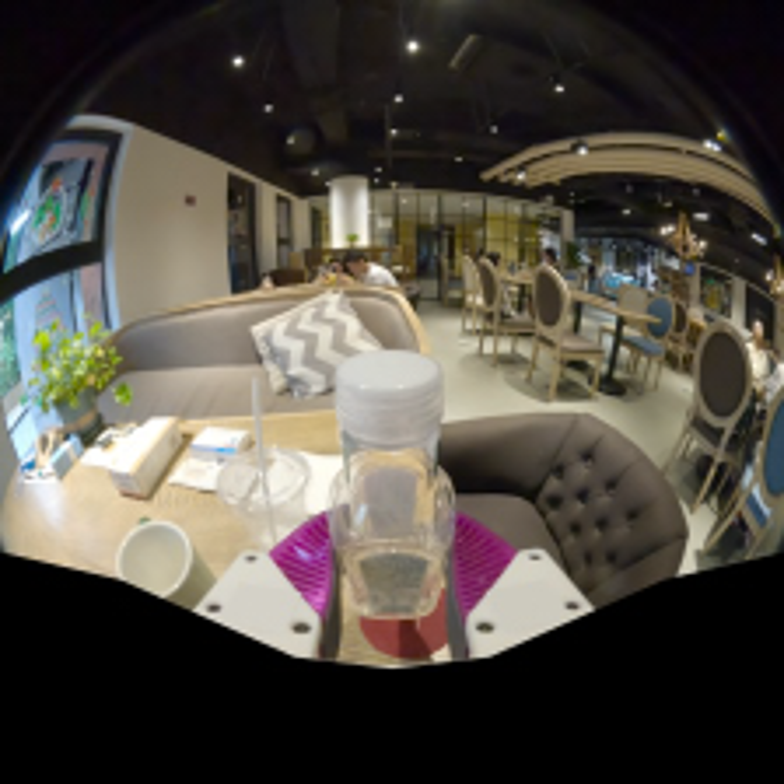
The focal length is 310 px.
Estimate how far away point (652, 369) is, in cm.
275.8
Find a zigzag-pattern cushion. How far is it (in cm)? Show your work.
Pixel: (309, 348)
Edge pixels: (284, 373), (356, 318)
Span in pixels = sqrt((356 - 284)^2 + (373 - 318)^2) = 91 px
Actual span ≈ 36.3 cm
Depth = focal length * actual span / span in pixels = 310 * 36.3 / 91 = 123.7 cm
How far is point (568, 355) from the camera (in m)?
1.898
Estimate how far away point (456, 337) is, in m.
3.562
